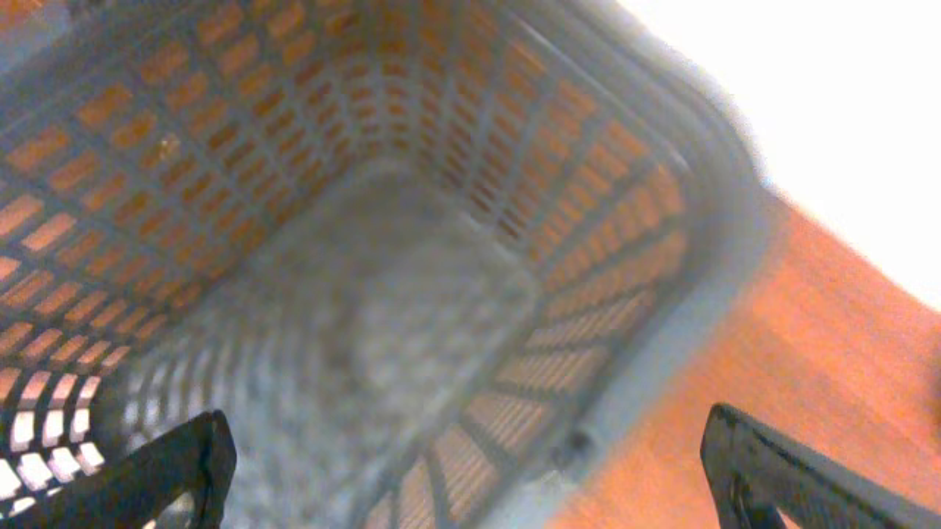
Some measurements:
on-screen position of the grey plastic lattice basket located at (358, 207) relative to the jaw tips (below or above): Above.
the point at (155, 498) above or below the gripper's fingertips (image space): Below.
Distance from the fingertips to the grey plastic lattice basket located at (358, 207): 38.6 cm.
